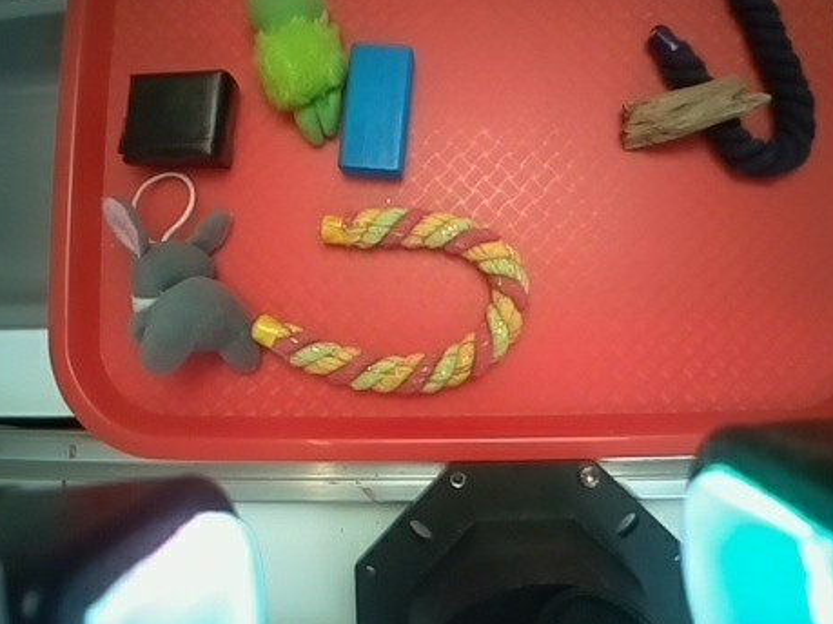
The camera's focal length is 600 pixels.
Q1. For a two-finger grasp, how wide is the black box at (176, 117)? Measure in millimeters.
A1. Best guess: 49 millimeters.

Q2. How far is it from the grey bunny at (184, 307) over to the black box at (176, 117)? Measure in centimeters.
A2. That's roughly 8.7 centimeters.

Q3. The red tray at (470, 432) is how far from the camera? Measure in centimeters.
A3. 26.2 centimeters, roughly.

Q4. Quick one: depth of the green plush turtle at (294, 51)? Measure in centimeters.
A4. Somewhere near 25.5 centimeters.

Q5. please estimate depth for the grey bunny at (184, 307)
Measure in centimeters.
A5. Somewhere near 24.4 centimeters.

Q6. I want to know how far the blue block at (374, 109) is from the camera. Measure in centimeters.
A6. 26.7 centimeters from the camera.

